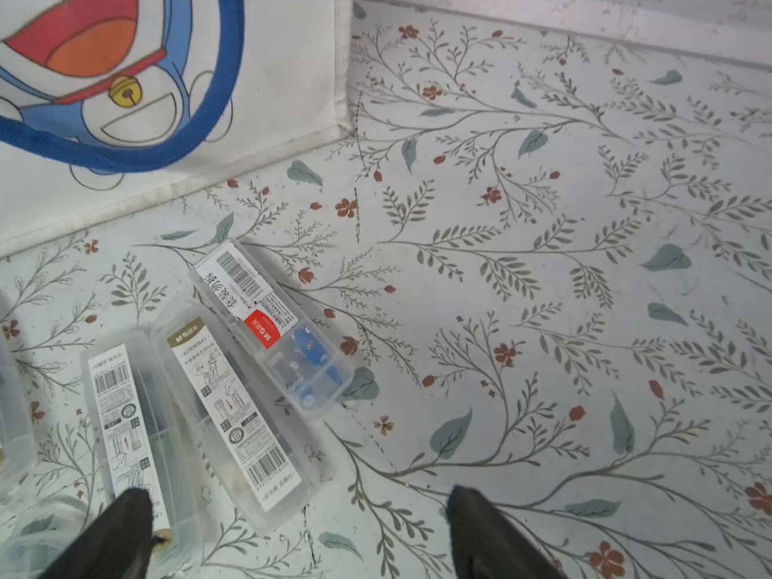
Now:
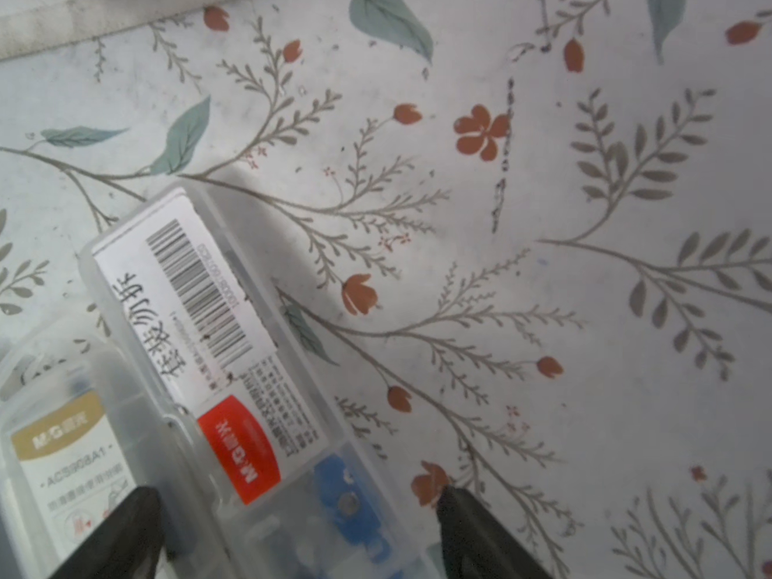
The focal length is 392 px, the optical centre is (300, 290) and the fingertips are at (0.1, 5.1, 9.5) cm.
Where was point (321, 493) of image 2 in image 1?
[297, 340]
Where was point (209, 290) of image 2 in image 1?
[243, 273]
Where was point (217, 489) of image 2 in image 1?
[254, 346]
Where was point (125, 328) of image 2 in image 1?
[210, 293]
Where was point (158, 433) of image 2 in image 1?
[228, 331]
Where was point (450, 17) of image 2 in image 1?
[327, 170]
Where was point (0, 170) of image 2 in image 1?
[142, 253]
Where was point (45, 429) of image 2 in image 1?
[180, 334]
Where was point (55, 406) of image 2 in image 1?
[184, 325]
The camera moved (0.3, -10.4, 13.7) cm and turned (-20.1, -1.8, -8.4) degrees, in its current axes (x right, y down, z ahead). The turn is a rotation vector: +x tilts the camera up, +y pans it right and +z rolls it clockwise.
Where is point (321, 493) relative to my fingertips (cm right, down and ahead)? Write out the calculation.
Same point in image 1: (297, 340)
Lens distortion: small
Corrected for the turn = (297, 340) rotated by (20.1, 1.8, 8.4) degrees = (312, 201)
Parallax in y = 201 - 493 = -292 px
Pixels from centre = 201 - 290 = -89 px
Depth = (focal length * move down - pixels from centre * move ahead) / parallax = (392 * (-10.4) - (-89) * 13.7) / (-292) = (-4076.8 - (-1219.3)) / (-292) = -2857.5 / (-292) = 9.8 cm
Right of the camera ≈ 0.5 cm
Down from the camera ≈ 4.7 cm
From the fingertips = (right, down, depth) - fingertips = (0.5, 4.7, 9.8) - (0.1, 5.1, 9.5) = (0.4, -0.4, 0.3) cm
Would closing now pinch that exact spot? yes
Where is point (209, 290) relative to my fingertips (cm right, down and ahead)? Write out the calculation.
Same point in image 1: (243, 273)
Lens distortion: small
Corrected for the turn = (243, 273) rotated by (20.1, 1.8, 8.4) degrees = (265, 120)
Parallax in y = 120 - 290 = -170 px
Pixels from centre = 120 - 290 = -170 px
Depth = (focal length * move down - pixels from centre * move ahead) / parallax = (392 * (-10.4) - (-170) * 13.7) / (-170) = (-4076.8 - (-2329)) / (-170) = -1747.8 / (-170) = 10.3 cm
Right of the camera = (x - centre x) * depth / focal length = (209 - 300) * 10.3 / 392 = -2.4 cm
Down from the camera = (y - centre y) * depth / focal length = (290 - 290) * 10.3 / 392 = 0.0 cm
From the fingertips = (right, down, depth) - fingertips = (-2.4, 0.0, 10.3) - (0.1, 5.1, 9.5) = (-2.5, -5.1, 0.8) cm
Would closing now pinch that exact spot? no
